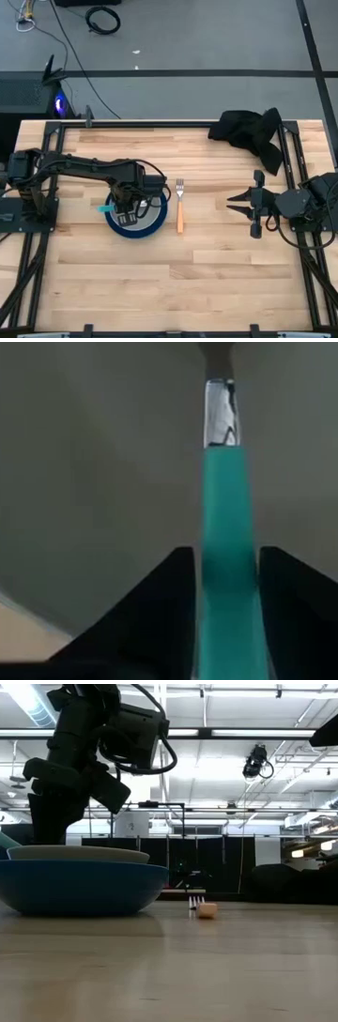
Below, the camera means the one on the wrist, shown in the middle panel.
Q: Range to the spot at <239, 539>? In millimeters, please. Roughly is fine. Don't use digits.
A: ninety-eight millimetres
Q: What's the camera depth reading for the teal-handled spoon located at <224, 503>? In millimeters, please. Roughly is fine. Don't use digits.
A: one hundred one millimetres
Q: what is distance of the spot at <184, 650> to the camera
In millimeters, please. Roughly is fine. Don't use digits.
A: eighty-two millimetres
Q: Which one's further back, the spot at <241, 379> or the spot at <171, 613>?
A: the spot at <241, 379>
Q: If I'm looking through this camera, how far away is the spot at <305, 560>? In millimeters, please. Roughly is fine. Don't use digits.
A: one hundred twenty-three millimetres
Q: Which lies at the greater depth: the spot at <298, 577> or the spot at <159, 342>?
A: the spot at <159, 342>
